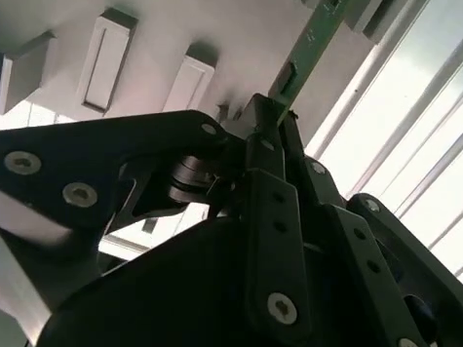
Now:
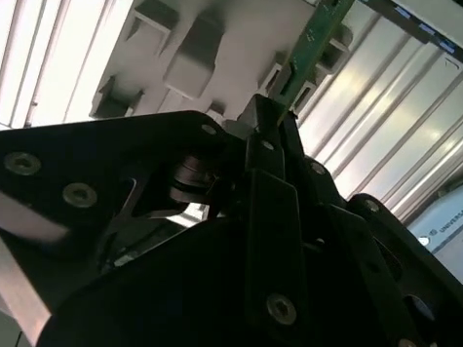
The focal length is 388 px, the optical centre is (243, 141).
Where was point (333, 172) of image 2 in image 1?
[432, 168]
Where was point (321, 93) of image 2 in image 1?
[414, 6]
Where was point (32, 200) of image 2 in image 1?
on the gripper
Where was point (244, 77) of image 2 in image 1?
out of view
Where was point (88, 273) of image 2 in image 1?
on the gripper
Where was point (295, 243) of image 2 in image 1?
on the gripper
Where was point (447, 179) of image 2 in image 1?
out of view
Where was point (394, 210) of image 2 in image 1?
out of view
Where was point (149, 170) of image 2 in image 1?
on the gripper
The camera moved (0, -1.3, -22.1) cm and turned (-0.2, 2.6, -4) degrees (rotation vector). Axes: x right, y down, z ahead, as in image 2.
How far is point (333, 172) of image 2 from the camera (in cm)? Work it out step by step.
Same point in image 1: (432, 168)
Lens distortion: small
Without the rotation = (432, 168) rotated by (0.2, -2.6, 4) degrees = (408, 178)
Shift in x = 408 - 333 = 75 px
Pixels from centre = 408 - 243 = 165 px
Depth = (focal length · move right - pixels from centre · move ahead) / shift = (388 · 0 - 165 · (-22.1)) / 75 = (0 - (-3646.5)) / 75 = 3646.5 / 75 = 48.6 cm
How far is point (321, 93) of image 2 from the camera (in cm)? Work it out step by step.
Same point in image 1: (414, 6)
Lens distortion: small
Without the rotation = (414, 6) rotated by (0.2, -2.6, 4) degrees = (402, 19)
Shift in x = 402 - 321 = 81 px
Pixels from centre = 402 - 243 = 159 px
Depth = (focal length · move right - pixels from centre · move ahead) / shift = (388 · 0 - 159 · (-22.1)) / 81 = (0 - (-3513.9)) / 81 = 3513.9 / 81 = 43.4 cm
